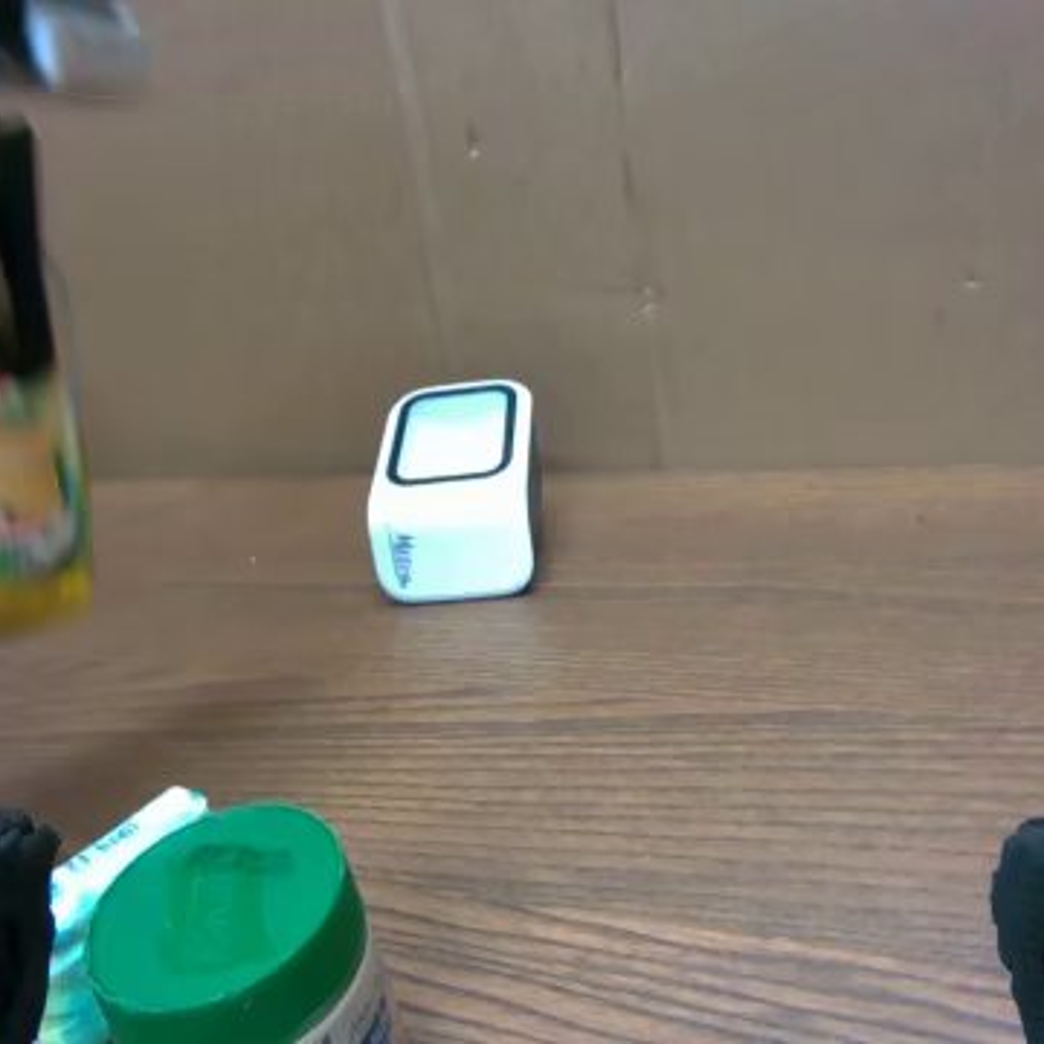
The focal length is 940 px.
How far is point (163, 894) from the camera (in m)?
0.241
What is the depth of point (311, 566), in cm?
59.4
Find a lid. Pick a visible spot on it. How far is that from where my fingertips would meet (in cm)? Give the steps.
Where the fingertips would meet: at (547, 863), depth ≈ 9.5 cm
Lid: at (224, 941), depth ≈ 22.4 cm
Forward = object depth - fingertip depth = 22.4 - 9.5 = 12.9 cm
Right of the fingertips ≈ -7.8 cm
Down from the fingertips ≈ 6.7 cm
Total distance = √(forward² + right² + down²) = √(12.9² + (-7.8)² + 6.7²) = 16.5 cm
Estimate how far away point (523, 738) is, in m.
0.409
